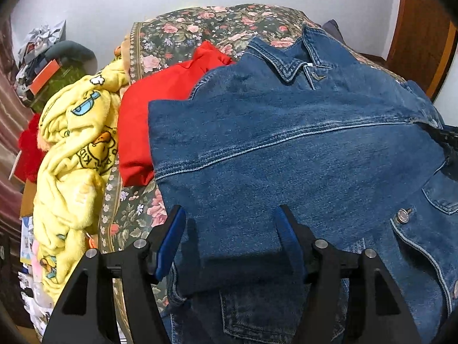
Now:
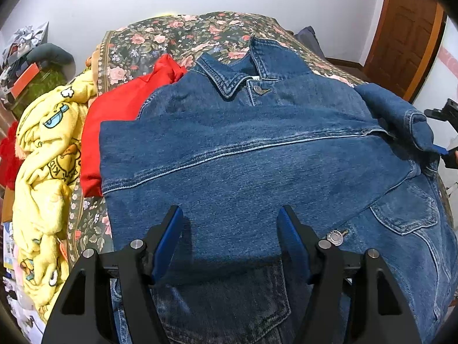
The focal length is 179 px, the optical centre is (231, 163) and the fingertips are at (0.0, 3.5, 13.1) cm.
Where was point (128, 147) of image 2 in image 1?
[186, 127]
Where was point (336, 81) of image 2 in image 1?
[381, 72]
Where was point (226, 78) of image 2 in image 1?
[285, 62]
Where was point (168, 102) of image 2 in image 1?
[229, 81]
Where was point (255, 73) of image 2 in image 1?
[308, 60]
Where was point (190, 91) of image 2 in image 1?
[251, 72]
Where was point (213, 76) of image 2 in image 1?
[271, 59]
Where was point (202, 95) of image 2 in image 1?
[262, 78]
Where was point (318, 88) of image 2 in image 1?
[367, 78]
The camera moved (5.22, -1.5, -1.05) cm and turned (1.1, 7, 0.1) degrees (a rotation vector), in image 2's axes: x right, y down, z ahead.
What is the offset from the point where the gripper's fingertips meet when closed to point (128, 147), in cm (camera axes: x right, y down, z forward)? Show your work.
In image 1: (186, 127)
Lens distortion: too large to triangulate
Depth: about 18.7 cm
Right of the camera: about -12.2 cm
Down from the camera: about -1.9 cm
From the fingertips = (right, down, depth) - fingertips = (-12.2, -1.9, 18.7) - (0.0, 3.5, 13.1) = (-12.2, -5.4, 5.6) cm
Is that point where the fingertips would close? no
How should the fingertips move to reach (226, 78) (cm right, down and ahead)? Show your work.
In image 1: (285, 62)
Lens distortion: too large to triangulate
Depth: about 21.9 cm
Right of the camera: about -0.7 cm
Down from the camera: about -11.2 cm
From the fingertips = (right, down, depth) - fingertips = (-0.7, -11.2, 21.9) - (0.0, 3.5, 13.1) = (-0.7, -14.7, 8.8) cm
Is that point where the fingertips would close? no
